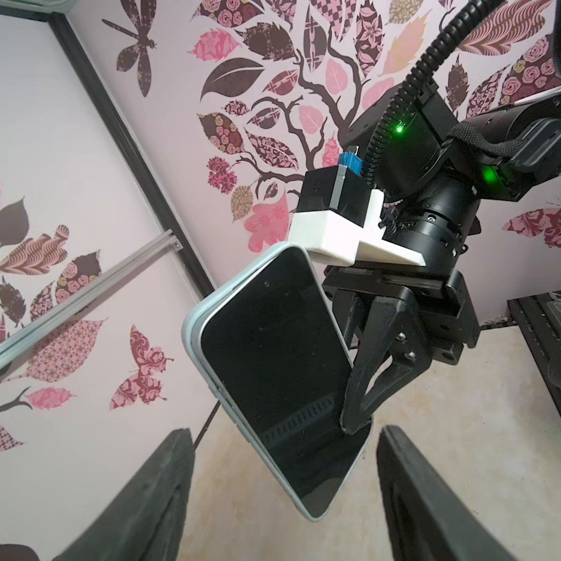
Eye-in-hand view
Input: Is the phone less wide than 0.2 m? Yes or no?
Output: yes
Input: Please state how far the phone near x=280, y=370 has to travel left/right, up/down and forward/back, in directions relative to the camera, to get to the case near x=193, y=340.
Output: left 0.036 m; up 0.020 m; back 0.028 m
